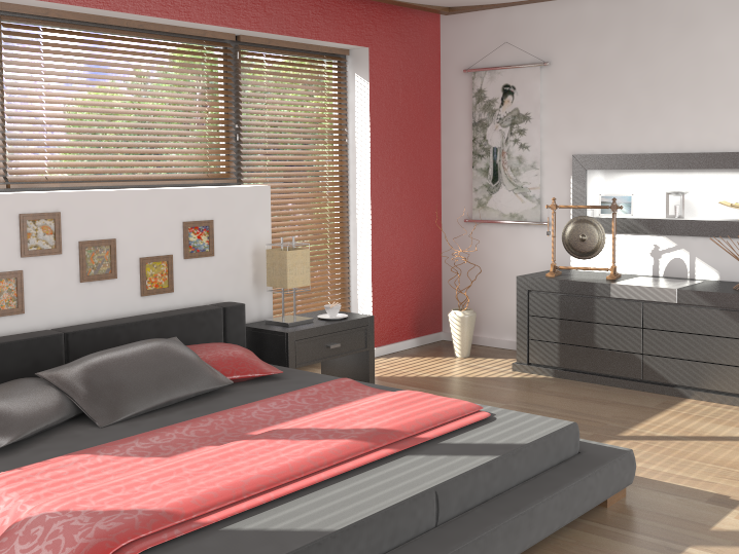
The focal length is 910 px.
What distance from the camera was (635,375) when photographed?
5270 mm

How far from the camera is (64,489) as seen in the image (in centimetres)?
283

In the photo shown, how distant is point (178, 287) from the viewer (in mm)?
4900

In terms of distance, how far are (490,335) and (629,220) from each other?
4.54 ft

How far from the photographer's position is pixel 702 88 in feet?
17.7

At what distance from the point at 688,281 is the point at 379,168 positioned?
215cm

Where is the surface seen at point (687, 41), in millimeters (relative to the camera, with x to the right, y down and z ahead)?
(1926, -1429, 5415)

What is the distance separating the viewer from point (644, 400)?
504 cm

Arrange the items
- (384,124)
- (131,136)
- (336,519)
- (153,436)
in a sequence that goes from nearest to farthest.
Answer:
(336,519) → (153,436) → (131,136) → (384,124)

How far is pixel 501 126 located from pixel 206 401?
3278 mm

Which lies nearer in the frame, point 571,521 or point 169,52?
point 571,521

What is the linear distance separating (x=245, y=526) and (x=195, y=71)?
330 centimetres

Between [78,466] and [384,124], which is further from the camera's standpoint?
[384,124]

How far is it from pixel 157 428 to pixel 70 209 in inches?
53.8

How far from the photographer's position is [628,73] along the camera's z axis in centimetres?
569

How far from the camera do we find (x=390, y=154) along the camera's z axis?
6285 millimetres

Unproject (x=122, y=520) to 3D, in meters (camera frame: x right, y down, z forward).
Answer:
(-0.66, 0.65, 2.52)

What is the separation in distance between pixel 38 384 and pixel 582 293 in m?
3.13

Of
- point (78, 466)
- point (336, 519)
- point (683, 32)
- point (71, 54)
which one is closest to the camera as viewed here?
point (336, 519)

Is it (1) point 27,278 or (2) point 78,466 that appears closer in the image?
(2) point 78,466

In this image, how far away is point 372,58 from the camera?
607 centimetres

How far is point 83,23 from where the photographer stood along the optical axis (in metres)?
4.70

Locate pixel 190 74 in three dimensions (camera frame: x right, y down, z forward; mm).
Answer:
(-1032, -1173, 5265)
